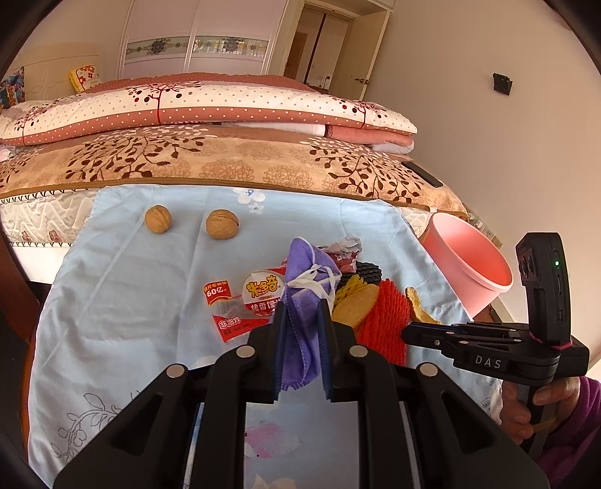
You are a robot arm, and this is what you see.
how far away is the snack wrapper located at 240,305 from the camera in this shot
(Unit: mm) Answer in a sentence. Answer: The snack wrapper located at 240,305 sits 179 mm from the camera.
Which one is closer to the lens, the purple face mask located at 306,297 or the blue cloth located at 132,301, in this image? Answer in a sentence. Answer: Measured from the camera, the closer of the purple face mask located at 306,297 and the blue cloth located at 132,301 is the purple face mask.
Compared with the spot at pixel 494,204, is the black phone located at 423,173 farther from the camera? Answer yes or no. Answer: no
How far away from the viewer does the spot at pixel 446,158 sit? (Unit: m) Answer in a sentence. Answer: In this image, the depth of the spot at pixel 446,158 is roughly 1.392 m.
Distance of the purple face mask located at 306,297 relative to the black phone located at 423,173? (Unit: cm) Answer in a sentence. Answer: The segment joining the black phone located at 423,173 and the purple face mask located at 306,297 has a length of 73.7 cm.
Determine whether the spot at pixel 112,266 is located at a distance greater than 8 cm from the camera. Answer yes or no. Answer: yes
